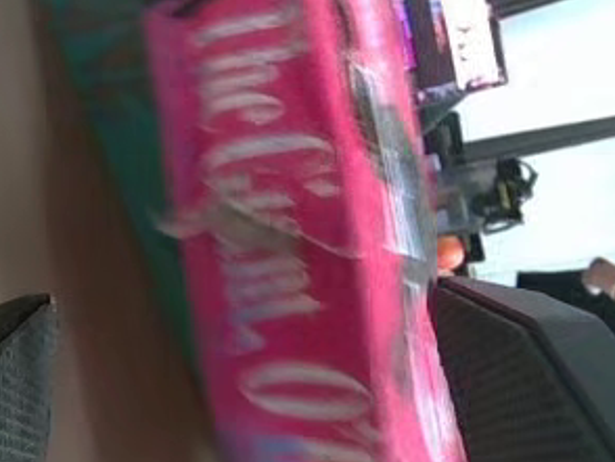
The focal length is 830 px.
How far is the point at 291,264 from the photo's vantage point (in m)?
0.108

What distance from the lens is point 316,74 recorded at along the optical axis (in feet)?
0.358

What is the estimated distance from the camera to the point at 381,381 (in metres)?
0.107

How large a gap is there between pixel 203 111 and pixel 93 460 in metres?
0.072

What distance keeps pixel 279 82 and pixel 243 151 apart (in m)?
0.010

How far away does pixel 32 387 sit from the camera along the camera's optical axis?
0.103m

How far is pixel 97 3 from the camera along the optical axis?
165mm

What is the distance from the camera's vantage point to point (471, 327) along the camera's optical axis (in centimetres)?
9.8

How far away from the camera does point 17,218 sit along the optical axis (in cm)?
14.0

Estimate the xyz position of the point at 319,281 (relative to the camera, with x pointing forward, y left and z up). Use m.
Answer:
(0.107, -0.001, -0.007)

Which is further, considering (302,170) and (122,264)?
(122,264)

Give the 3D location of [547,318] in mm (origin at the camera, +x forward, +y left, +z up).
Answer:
(88, -24, -9)

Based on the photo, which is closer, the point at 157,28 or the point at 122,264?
the point at 157,28

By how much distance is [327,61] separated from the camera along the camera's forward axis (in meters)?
0.111

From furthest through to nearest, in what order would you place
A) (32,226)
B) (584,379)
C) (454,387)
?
(32,226) → (454,387) → (584,379)

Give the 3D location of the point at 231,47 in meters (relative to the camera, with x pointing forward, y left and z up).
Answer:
(0.114, 0.011, 0.025)

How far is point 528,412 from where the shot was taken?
0.083 meters

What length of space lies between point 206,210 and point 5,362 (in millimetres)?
36

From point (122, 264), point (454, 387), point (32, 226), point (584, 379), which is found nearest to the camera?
point (584, 379)

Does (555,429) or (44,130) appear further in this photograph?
(44,130)

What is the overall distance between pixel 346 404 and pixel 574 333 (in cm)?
3.2

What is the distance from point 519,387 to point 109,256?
11.0 cm
